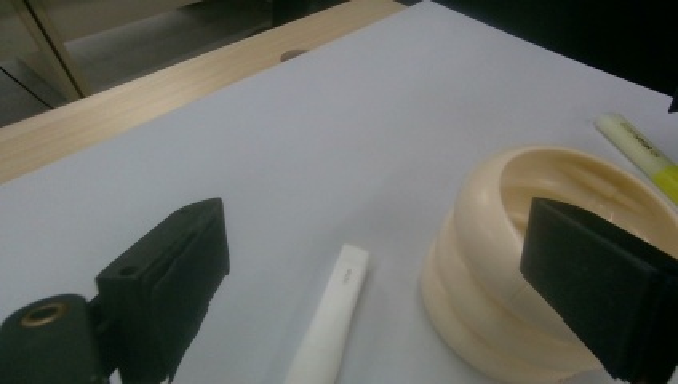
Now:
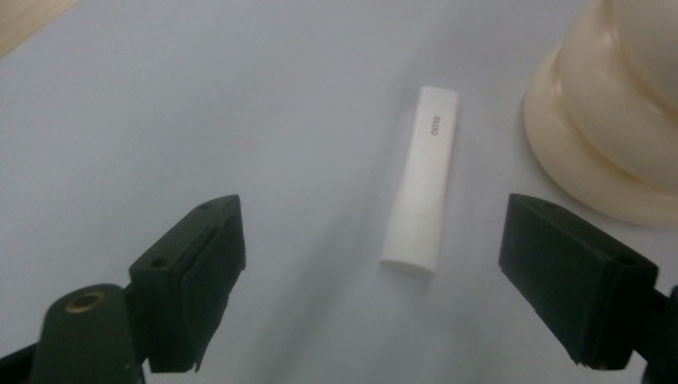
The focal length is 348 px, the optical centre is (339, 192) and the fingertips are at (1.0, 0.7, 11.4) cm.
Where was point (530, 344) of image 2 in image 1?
out of view
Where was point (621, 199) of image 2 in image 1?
[481, 355]
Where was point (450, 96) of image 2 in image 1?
[362, 255]
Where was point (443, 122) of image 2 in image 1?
[353, 274]
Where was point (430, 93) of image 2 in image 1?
[348, 251]
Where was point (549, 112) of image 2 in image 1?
[435, 278]
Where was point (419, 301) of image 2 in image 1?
out of view
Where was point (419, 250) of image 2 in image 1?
[316, 379]
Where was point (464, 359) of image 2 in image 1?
out of view
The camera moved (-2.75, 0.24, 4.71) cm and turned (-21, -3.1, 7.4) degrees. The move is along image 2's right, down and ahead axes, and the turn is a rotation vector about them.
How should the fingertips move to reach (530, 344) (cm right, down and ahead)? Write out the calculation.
In image 1: out of view, so can't triangulate
Depth ~ 14.9 cm
Right of the camera = (x - centre x) * depth / focal length = (530 - 339) * 14.9 / 348 = 8.2 cm
Down from the camera = (y - centre y) * depth / focal length = (344 - 192) * 14.9 / 348 = 6.5 cm
Offset = (right, down, depth) - fingertips = (8.2, 6.5, 14.9) - (1.0, 0.7, 11.4) = (7.2, 5.8, 3.5) cm
Between the fingers? no
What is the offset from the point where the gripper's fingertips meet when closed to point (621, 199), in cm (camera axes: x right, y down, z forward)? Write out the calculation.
In image 1: (481, 355)
Lens distortion: small
Corrected for the turn = (481, 355) rotated by (21, 3.1, -7.4) degrees = (501, 200)
Disparity in x = 501 - 621 = -120 px
Pixels from centre = 501 - 339 = 162 px
Depth = (focal length * move right - pixels from centre * move ahead) / disparity = (348 * (-2.75) - 162 * 4.71) / (-120) = (-957 - 763.02) / (-120) = -1720.02 / (-120) = 14.3 cm
Right of the camera = (x - centre x) * depth / focal length = (621 - 339) * 14.3 / 348 = 11.6 cm
Down from the camera = (y - centre y) * depth / focal length = (199 - 192) * 14.3 / 348 = 0.3 cm
Offset = (right, down, depth) - fingertips = (11.6, 0.3, 14.3) - (1.0, 0.7, 11.4) = (10.6, -0.4, 2.9) cm
Between the fingers? no
